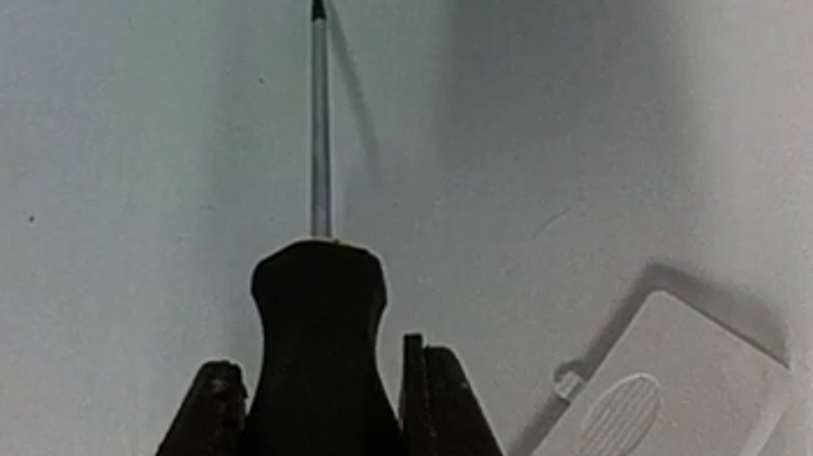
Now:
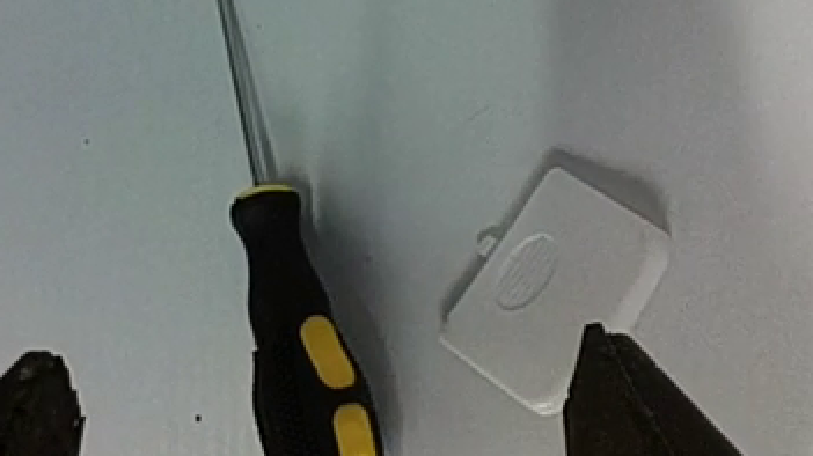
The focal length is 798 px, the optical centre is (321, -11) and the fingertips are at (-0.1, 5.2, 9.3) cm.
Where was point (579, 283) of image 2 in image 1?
[686, 432]
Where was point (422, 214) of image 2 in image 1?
[485, 342]
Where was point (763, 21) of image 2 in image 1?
out of view
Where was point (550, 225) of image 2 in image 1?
[650, 362]
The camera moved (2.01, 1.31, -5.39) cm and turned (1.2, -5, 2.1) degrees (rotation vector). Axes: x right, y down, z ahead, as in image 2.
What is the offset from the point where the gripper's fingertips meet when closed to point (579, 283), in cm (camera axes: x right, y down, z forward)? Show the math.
Same point in image 1: (686, 432)
Lens distortion: too large to triangulate
Estimated depth ≈ 16.3 cm
Right of the camera ≈ 5.7 cm
Down from the camera ≈ 6.5 cm
From the fingertips = (right, down, depth) - fingertips = (5.7, 6.5, 16.3) - (-0.1, 5.2, 9.3) = (5.8, 1.3, 7.0) cm
Between the fingers? no
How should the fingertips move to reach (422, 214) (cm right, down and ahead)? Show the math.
Same point in image 1: (485, 342)
Lens distortion: significant, but it mostly cancels in the depth
With the camera's turn undone = (485, 342) rotated by (-1.2, 5, -2.1) degrees = (575, 363)
Shift in x = 575 - 422 = 153 px
Pixels from centre = 575 - 321 = 254 px
Depth = (focal length · move right - pixels from centre · move ahead) / shift = (798 · 2.01 - 254 · (-5.39)) / 153 = (1603.98 - (-1369.06)) / 153 = 2973.04 / 153 = 19.4 cm
Right of the camera = (x - centre x) · depth / focal length = (422 - 321) · 19.4 / 798 = 2.5 cm
Down from the camera = (y - centre y) · depth / focal length = (214 - (-11)) · 19.4 / 798 = 5.5 cm
From the fingertips = (right, down, depth) - fingertips = (2.5, 5.5, 19.4) - (-0.1, 5.2, 9.3) = (2.6, 0.3, 10.1) cm
Between the fingers? no
